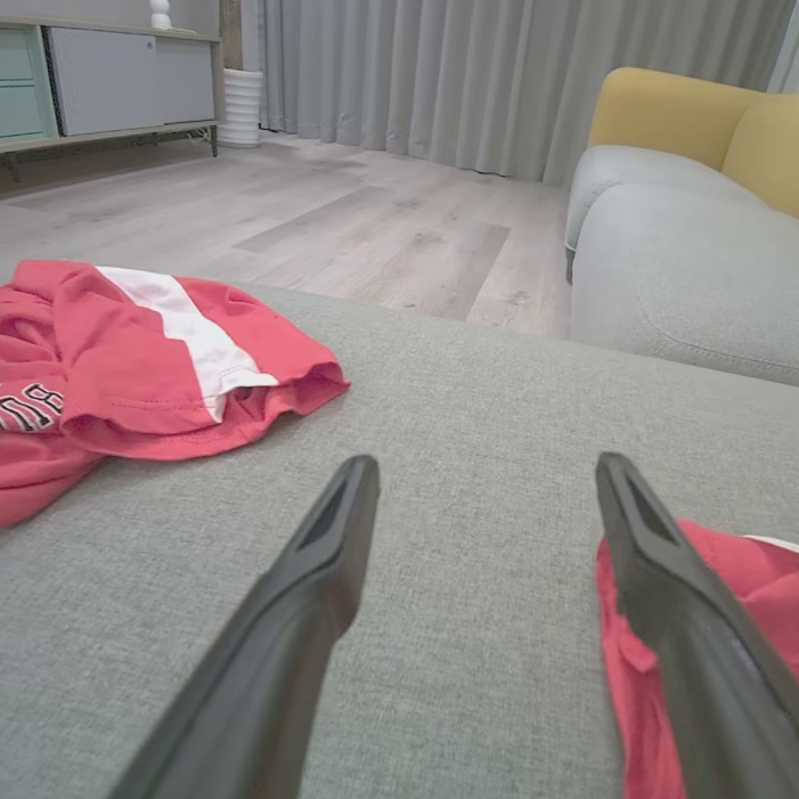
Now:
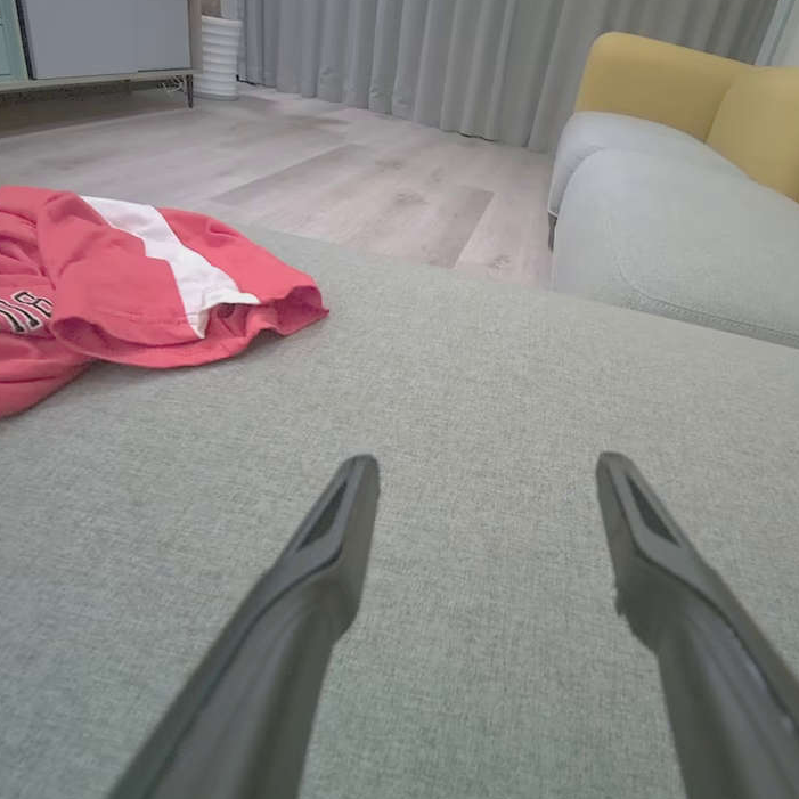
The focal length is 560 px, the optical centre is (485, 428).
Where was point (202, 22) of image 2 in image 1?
[225, 75]
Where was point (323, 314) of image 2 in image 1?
[344, 387]
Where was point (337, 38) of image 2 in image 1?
[355, 84]
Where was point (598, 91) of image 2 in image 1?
[612, 125]
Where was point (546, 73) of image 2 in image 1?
[559, 109]
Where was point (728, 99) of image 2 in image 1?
[742, 128]
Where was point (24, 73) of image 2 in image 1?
[55, 130]
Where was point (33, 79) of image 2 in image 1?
[63, 135]
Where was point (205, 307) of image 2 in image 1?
[223, 391]
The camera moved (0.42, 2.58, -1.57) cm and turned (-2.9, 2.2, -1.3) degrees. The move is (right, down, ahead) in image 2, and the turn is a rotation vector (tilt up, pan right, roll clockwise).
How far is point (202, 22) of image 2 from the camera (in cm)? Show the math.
In image 1: (225, 75)
Lens distortion: too large to triangulate
Estimated depth ≈ 249.8 cm
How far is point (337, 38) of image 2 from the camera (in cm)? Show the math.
In image 1: (355, 84)
Lens distortion: too large to triangulate
Estimated depth ≈ 323.5 cm
